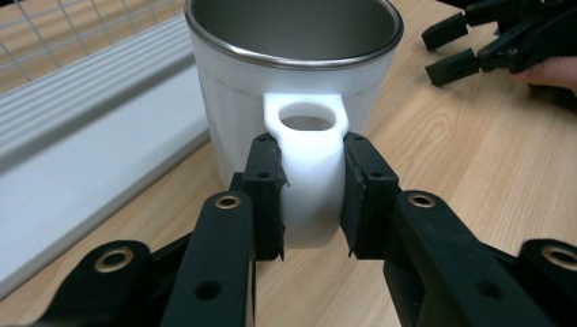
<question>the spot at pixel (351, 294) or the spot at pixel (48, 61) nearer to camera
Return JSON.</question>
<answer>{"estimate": "spot at pixel (351, 294)"}</answer>
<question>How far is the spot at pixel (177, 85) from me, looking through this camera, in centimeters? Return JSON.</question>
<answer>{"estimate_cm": 25.2}</answer>
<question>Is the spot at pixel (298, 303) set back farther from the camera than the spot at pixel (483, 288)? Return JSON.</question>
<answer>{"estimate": true}</answer>
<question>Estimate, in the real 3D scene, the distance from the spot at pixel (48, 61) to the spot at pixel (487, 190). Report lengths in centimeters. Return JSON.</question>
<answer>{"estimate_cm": 40.5}</answer>
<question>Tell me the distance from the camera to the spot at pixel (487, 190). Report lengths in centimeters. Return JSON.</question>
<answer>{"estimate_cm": 21.7}</answer>
